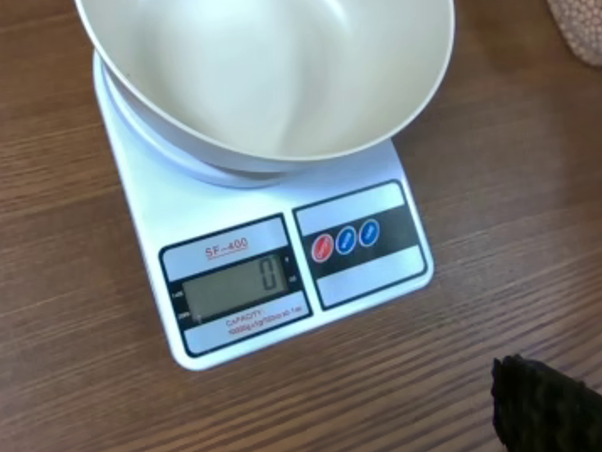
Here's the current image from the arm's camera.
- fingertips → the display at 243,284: 18 cm.
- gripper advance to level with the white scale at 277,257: 17 cm.
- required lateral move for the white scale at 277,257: Right.
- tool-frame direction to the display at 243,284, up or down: Down.
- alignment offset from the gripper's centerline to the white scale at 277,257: Right: 1 cm; down: 8 cm.
